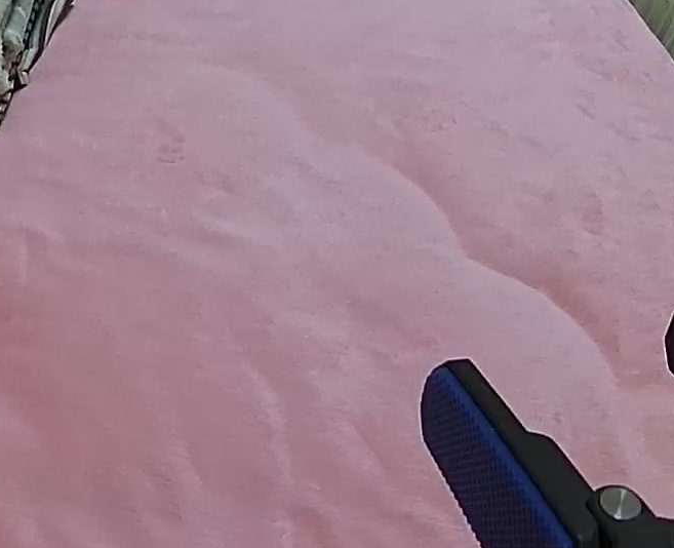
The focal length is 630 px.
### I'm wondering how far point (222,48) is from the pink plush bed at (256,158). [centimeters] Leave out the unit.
17.5

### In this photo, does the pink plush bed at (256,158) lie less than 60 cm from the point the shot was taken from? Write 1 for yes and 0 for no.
1

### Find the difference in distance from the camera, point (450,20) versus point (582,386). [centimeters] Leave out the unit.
27.9

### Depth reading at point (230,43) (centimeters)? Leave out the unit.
60.1

